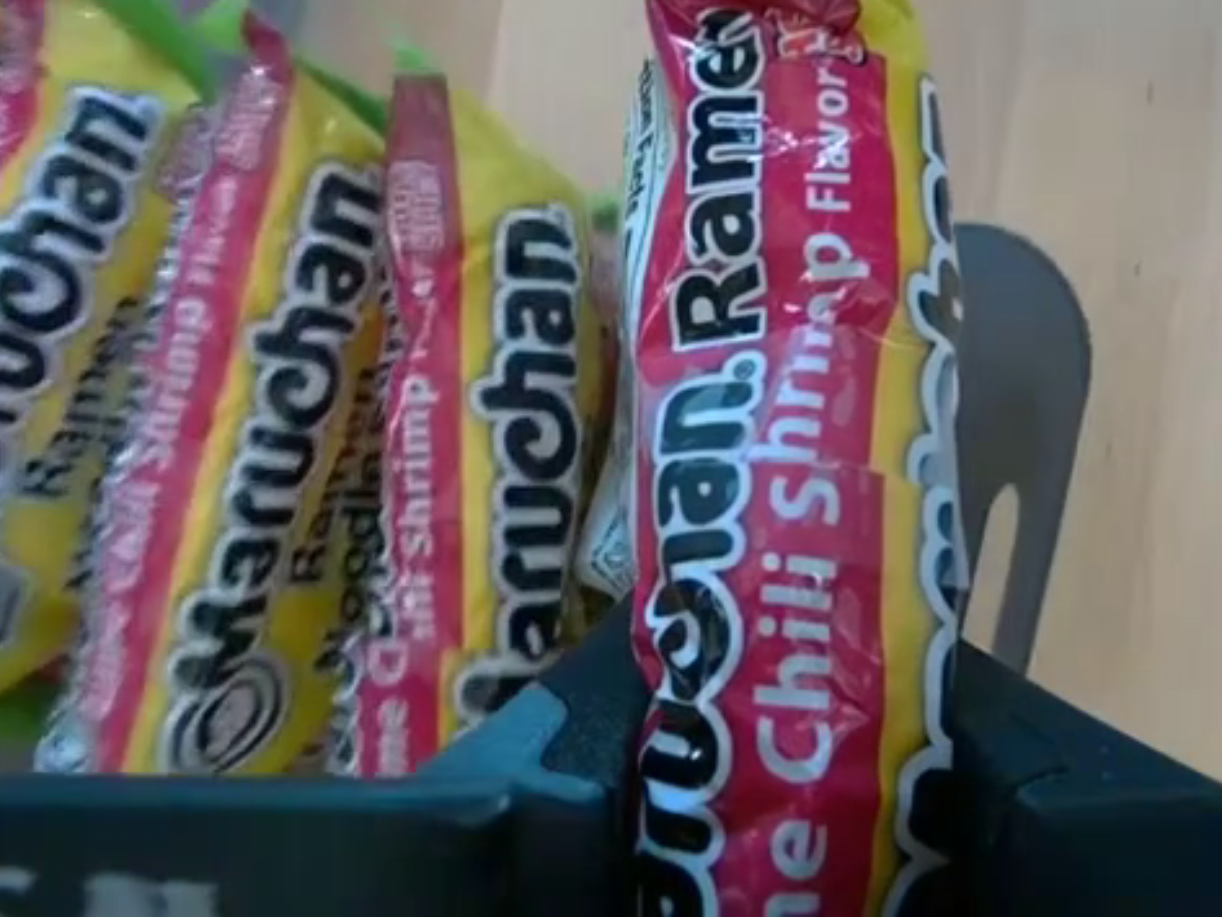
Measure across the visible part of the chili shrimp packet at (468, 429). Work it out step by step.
Real size ≈ 2.7 cm
Edges: (389, 423), (587, 440)
Size in the image = √((587 - 389)² + (440 - 423)²) = 199 px
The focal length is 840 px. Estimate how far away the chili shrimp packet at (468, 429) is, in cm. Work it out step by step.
Depth = focal length × real size / size in the image = 840 × 2.7 / 199 = 11.4 cm
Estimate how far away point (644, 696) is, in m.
0.072
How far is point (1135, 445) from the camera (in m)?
0.212
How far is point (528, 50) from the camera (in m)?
0.233
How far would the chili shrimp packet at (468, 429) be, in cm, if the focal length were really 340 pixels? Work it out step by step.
Depth = focal length × real size / size in the image = 340 × 2.7 / 199 = 4.6 cm
